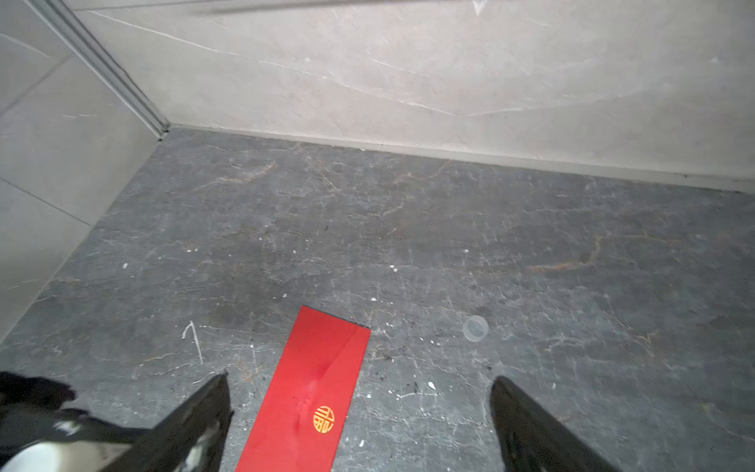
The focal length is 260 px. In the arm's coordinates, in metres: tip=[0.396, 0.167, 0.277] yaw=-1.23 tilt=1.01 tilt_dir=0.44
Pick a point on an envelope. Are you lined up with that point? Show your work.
Envelope: at (315, 392)
Going straight down, the gripper lands at: (393, 399)
Offset right in the picture ≈ -0.098 m
Offset up in the picture ≈ 0.008 m
Picture right, in the arm's axes = (cos(yaw), sin(yaw)) = (cos(-1.23), sin(-1.23)) = (0.334, -0.942)
Picture up, in the arm's axes = (-sin(yaw), cos(yaw)) = (0.942, 0.334)
Move = offset right × picture right + offset up × picture up = -0.098 × (0.334, -0.942) + 0.008 × (0.942, 0.334) = (-0.025, 0.095) m
New position = tip + move = (0.396, 0.167) + (-0.025, 0.095) = (0.371, 0.262) m
Length of the move = √((-0.025)² + 0.095²) = 0.098 m
Lined up (within 0.02 m)? 0.098 ≥ 0.02, so no
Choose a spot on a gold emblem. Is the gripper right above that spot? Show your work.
Gold emblem: at (323, 419)
Going straight down, the gripper lands at: (393, 399)
Offset right in the picture ≈ -0.085 m
Offset up in the picture ≈ -0.019 m
Picture right, in the arm's axes = (cos(yaw), sin(yaw)) = (cos(-1.23), sin(-1.23)) = (0.334, -0.942)
Picture up, in the arm's axes = (-sin(yaw), cos(yaw)) = (0.942, 0.334)
Move = offset right × picture right + offset up × picture up = -0.085 × (0.334, -0.942) + (-0.019) × (0.942, 0.334) = (-0.046, 0.074) m
New position = tip + move = (0.396, 0.167) + (-0.046, 0.074) = (0.350, 0.241) m
Length of the move = √((-0.046)² + 0.074²) = 0.087 m
Lined up (within 0.02 m)? 0.087 ≥ 0.02, so no
